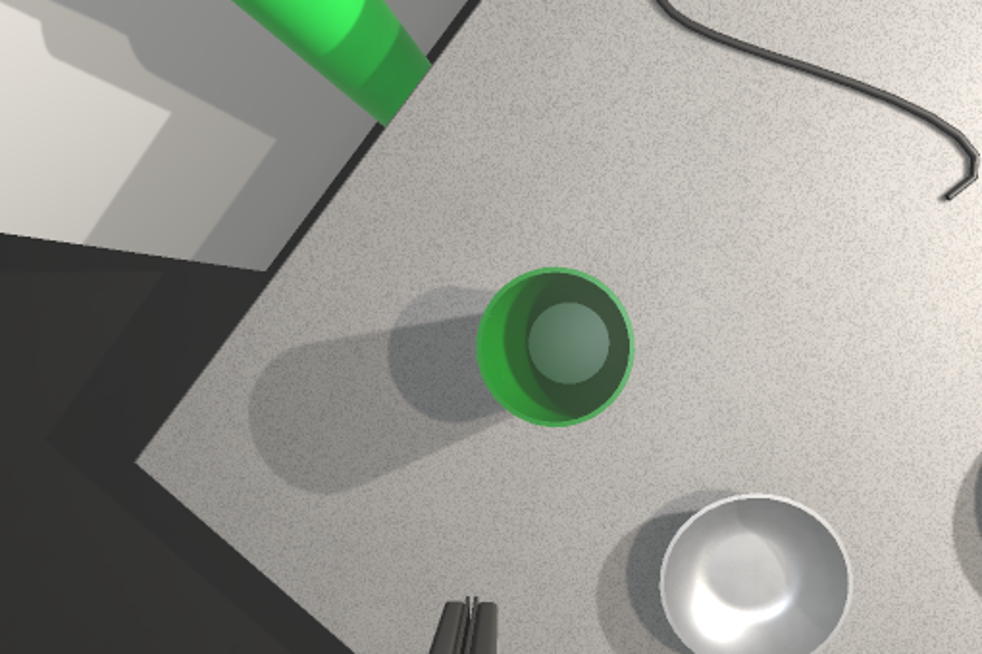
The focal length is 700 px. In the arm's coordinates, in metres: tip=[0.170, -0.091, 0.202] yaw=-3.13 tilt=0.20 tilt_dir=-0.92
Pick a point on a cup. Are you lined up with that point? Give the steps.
Cup: at (555, 347)
Spot straight below the gripper: (581, 413)
Gap right in the picture ≈ -0.025 m
Gap up in the picture ≈ 0.034 m
Picture right, in the arm's axes = (cos(yaw), sin(yaw)) = (cos(-3.13), sin(-3.13)) = (-1.000, -0.012)
Picture up, in the arm's axes = (-sin(yaw), cos(yaw)) = (0.012, -1.000)
Move = gap right · picture right + gap up · picture up = -0.025 · (-1.000, -0.012) + 0.034 · (0.012, -1.000) = (0.025, -0.034) m
New position = tip + move = (0.170, -0.091) + (0.025, -0.034) = (0.195, -0.125) m
Distance to move = √(0.025² + (-0.034)²) = 0.042 m
Lined up (within 0.02 m)? 0.042 ≥ 0.02, so no
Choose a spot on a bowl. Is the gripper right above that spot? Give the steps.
Bowl: at (755, 583)
Spot straight below the gripper: (581, 413)
Gap right in the picture ≈ 0.126 m
Gap up in the picture ≈ -0.129 m
Picture right, in the arm's axes = (cos(yaw), sin(yaw)) = (cos(-3.13), sin(-3.13)) = (-1.000, -0.012)
Picture up, in the arm's axes = (-sin(yaw), cos(yaw)) = (0.012, -1.000)
Move = gap right · picture right + gap up · picture up = 0.126 · (-1.000, -0.012) + (-0.129) · (0.012, -1.000) = (-0.128, 0.127) m
New position = tip + move = (0.170, -0.091) + (-0.128, 0.127) = (0.042, 0.036) m
Distance to move = √((-0.128)² + 0.127²) = 0.180 m
Lined up (within 0.02 m)? 0.180 ≥ 0.02, so no
